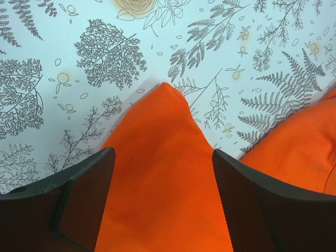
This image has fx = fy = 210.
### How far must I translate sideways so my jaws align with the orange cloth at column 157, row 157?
0.5 cm left

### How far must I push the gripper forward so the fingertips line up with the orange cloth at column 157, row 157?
2.2 cm

